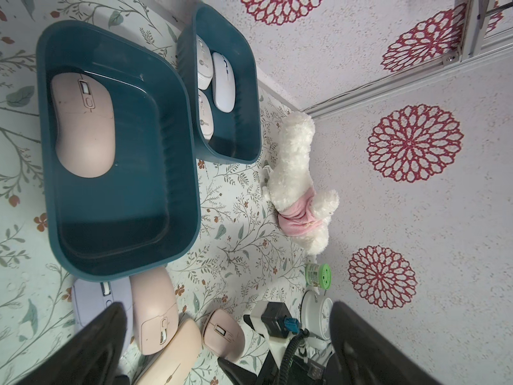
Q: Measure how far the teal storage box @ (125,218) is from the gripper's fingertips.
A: 0.241 meters.
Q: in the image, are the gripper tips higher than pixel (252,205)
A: Nope.
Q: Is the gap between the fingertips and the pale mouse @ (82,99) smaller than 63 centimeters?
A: Yep.
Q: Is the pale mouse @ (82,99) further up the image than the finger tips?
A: Yep.
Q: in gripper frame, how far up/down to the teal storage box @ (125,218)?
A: Down: 0.074 meters.
